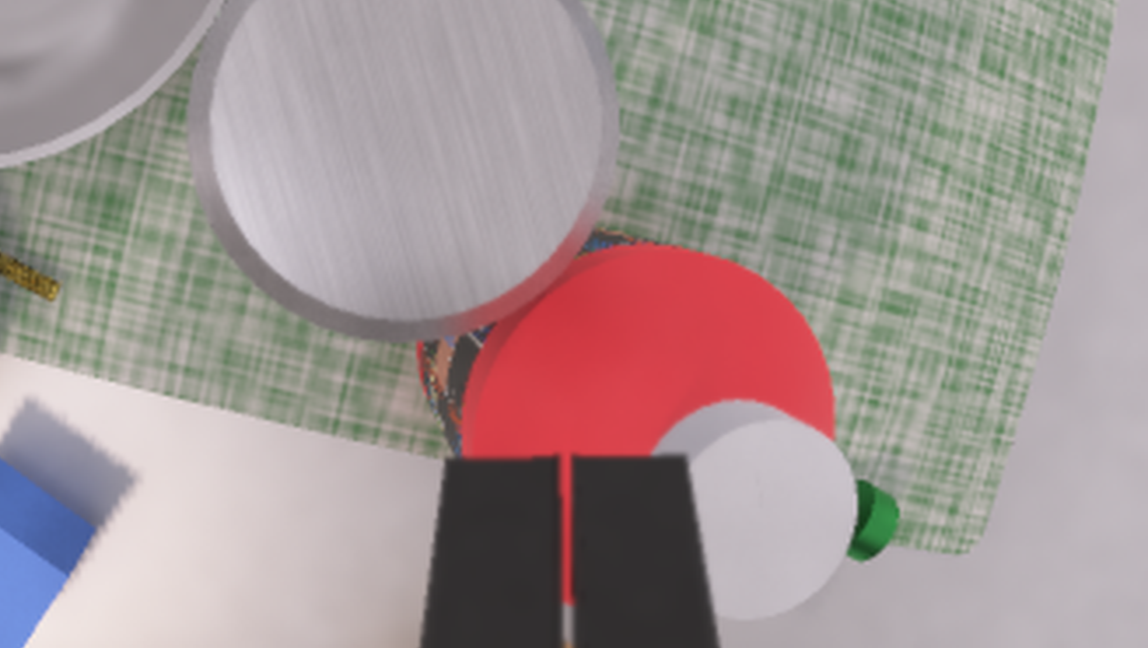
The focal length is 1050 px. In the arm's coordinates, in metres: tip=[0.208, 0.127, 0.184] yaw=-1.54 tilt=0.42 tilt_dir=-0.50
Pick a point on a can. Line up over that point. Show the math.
Can: at (404, 124)
Where the gripper would land: (412, 297)
Offset right in the image ≈ -0.011 m
Offset up in the image ≈ 0.041 m
Image right, in the arm's axes = (cos(yaw), sin(yaw)) = (cos(-1.54), sin(-1.54)) = (0.031, -1.000)
Image up, in the arm's axes = (-sin(yaw), cos(yaw)) = (1.000, 0.031)
Move = offset right × image right + offset up × image up = -0.011 × (0.031, -1.000) + 0.041 × (1.000, 0.031) = (0.041, 0.012) m
New position = tip + move = (0.208, 0.127) + (0.041, 0.012) = (0.249, 0.139) m
Length of the move = √(0.041² + 0.012²) = 0.043 m
Lined up already (within 0.02 m)? 0.043 ≥ 0.02, so no
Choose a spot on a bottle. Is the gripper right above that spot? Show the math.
Bottle: at (666, 390)
Where the gripper would land: (412, 297)
Offset right in the image ≈ 0.028 m
Offset up in the image ≈ 0.001 m
Image right, in the arm's axes = (cos(yaw), sin(yaw)) = (cos(-1.54), sin(-1.54)) = (0.031, -1.000)
Image up, in the arm's axes = (-sin(yaw), cos(yaw)) = (1.000, 0.031)
Move = offset right × image right + offset up × image up = 0.028 × (0.031, -1.000) + 0.001 × (1.000, 0.031) = (0.002, -0.028) m
New position = tip + move = (0.208, 0.127) + (0.002, -0.028) = (0.210, 0.099) m
Length of the move = √(0.002² + (-0.028)²) = 0.028 m
Lined up (within 0.02 m)? 0.028 ≥ 0.02, so no
